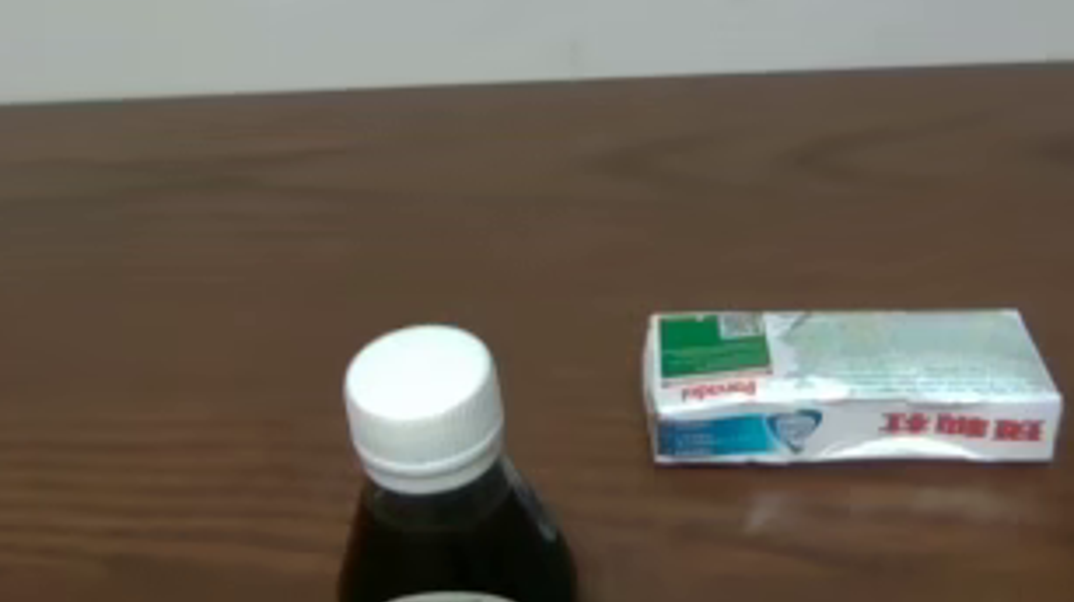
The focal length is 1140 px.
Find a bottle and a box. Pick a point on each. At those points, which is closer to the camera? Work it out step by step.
Bottle: pixel (456, 579), depth ≈ 23.3 cm
Box: pixel (774, 386), depth ≈ 33.6 cm
Depths: 23.3 < 33.6
Closer to the camera: bottle
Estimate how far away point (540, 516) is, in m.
0.252
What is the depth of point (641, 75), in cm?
60.5
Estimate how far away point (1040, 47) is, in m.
0.580
